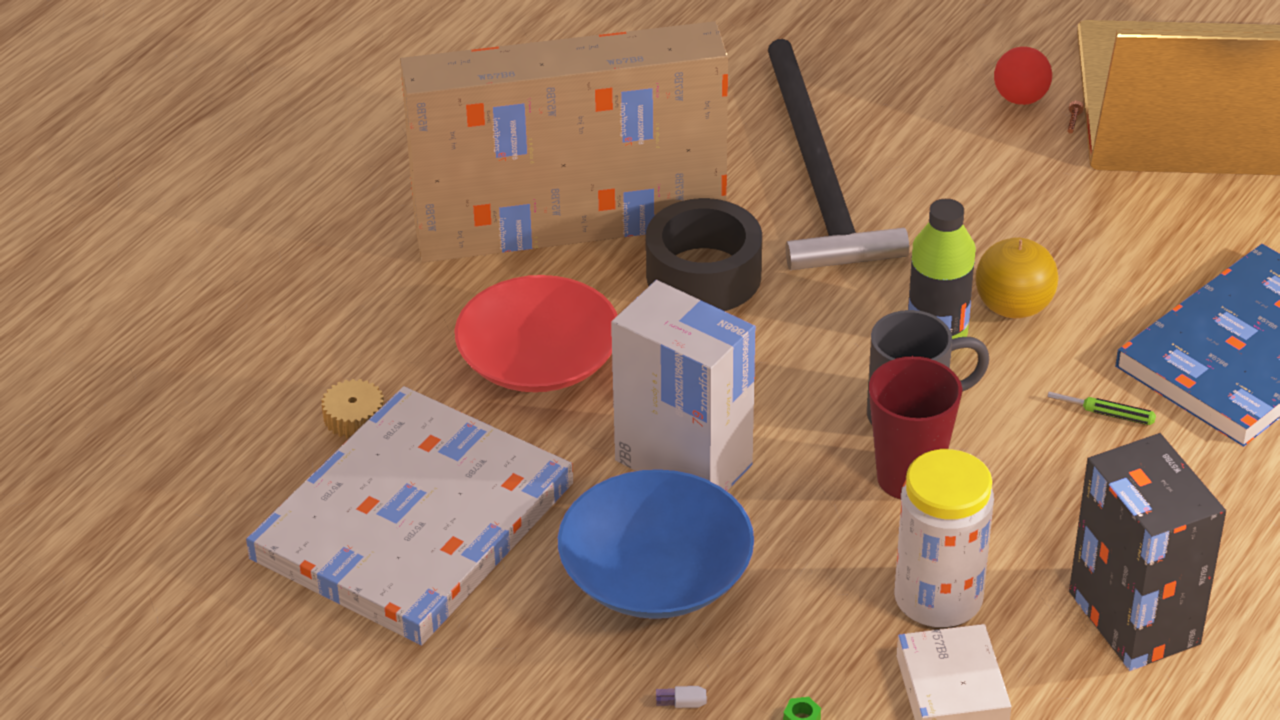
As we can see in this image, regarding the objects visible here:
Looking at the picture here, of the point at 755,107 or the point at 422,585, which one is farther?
the point at 755,107

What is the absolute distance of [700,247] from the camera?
8.276 ft

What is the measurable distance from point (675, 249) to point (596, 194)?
8.9 centimetres

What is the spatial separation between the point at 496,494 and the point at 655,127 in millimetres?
399

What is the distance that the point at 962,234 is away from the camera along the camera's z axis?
7.711 ft

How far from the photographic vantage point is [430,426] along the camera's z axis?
2.319 metres

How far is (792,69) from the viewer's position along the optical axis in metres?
2.681

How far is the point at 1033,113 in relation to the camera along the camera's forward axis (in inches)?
104.93

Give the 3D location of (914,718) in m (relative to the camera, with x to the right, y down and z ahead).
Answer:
(0.212, 0.277, 2.110)

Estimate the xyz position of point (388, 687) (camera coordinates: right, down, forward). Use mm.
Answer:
(-197, 257, 2140)

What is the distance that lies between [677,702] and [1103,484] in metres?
0.368

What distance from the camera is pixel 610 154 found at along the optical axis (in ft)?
8.091

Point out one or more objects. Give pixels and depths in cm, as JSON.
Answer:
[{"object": "bolt", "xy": [1074, 112], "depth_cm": 265.0}, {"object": "cup", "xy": [910, 415], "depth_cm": 229.1}]

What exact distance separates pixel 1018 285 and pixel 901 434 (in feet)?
0.825

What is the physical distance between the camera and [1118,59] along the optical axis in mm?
2441

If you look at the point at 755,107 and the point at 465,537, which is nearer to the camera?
the point at 465,537

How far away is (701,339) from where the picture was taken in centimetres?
219.4

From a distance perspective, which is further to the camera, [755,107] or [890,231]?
[755,107]
